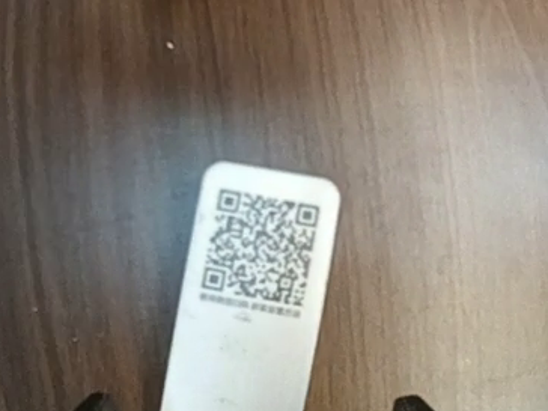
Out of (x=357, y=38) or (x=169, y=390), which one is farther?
(x=357, y=38)

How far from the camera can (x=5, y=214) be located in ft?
0.476

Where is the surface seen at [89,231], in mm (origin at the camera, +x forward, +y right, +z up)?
(145, -55, -8)

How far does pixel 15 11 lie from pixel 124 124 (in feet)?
0.205

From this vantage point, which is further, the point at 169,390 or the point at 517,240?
the point at 517,240

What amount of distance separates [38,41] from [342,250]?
120 millimetres

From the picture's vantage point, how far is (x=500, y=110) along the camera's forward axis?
150 millimetres

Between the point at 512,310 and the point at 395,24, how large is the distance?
98mm

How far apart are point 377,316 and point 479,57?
3.49 inches

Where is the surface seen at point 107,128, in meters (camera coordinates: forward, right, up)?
(0.148, -0.051, 0.023)

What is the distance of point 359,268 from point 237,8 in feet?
0.293

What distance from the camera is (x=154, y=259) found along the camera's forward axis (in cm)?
14.4

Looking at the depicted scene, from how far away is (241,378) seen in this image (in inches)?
4.72

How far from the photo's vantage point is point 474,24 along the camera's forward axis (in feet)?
0.504

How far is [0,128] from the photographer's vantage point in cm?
14.8

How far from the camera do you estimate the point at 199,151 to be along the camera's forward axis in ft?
0.485

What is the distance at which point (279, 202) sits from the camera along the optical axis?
0.125m

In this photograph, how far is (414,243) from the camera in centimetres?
14.5

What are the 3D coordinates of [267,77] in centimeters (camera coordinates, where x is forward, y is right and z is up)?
(15.1, -0.2, 3.9)

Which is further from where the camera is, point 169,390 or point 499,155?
point 499,155

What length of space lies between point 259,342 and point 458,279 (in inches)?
2.51
